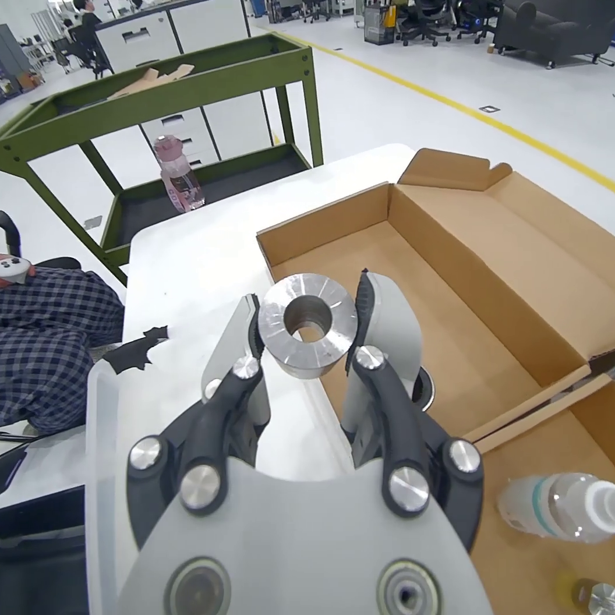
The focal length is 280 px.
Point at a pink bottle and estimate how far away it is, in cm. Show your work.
Position in the image: (183, 186)
Edge pixels: (162, 179), (190, 167)
Apparent size = √((190 - 162)² + (179 - 167)²) = 30 px
Real size ≈ 9.0 cm
Depth = focal length × real size / apparent size = 280 × 9.0 / 30 = 84.0 cm
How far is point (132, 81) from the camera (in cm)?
73.5
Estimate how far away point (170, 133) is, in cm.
159.2
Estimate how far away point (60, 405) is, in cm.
50.7
